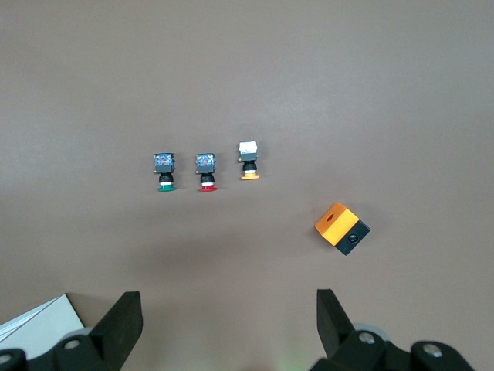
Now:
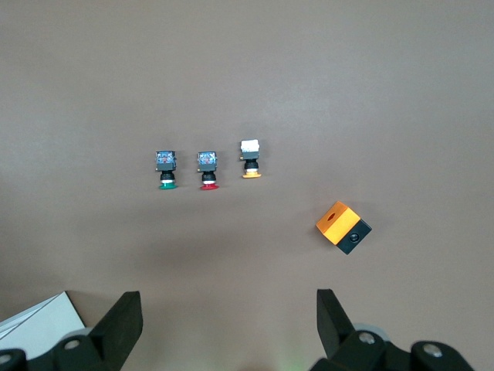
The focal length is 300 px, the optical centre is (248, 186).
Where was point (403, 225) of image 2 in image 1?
[402, 225]
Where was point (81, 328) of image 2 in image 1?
[81, 328]
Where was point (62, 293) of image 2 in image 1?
[63, 295]
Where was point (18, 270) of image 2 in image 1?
[18, 272]
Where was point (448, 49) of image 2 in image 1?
[445, 49]
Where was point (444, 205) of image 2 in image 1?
[444, 206]
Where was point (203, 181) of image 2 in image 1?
[201, 183]
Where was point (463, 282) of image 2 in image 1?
[463, 282]
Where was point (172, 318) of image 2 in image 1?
[172, 320]
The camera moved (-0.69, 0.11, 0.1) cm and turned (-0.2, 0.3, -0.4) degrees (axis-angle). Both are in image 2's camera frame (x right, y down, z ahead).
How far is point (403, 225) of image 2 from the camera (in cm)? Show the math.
Same point in image 1: (402, 225)
Lens distortion: small
Corrected for the turn = (402, 225) rotated by (0.2, -0.3, 0.4) degrees = (400, 225)
Shift in x = 400 - 403 = -3 px, too small to triangulate
Depth ≈ 65.4 cm
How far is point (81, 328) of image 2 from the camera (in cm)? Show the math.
Same point in image 1: (81, 328)
Lens distortion: small
Corrected for the turn = (81, 328) rotated by (0.2, -0.3, 0.4) degrees = (78, 326)
Shift in x = 78 - 81 = -3 px, too small to triangulate
Depth ≈ 67.4 cm
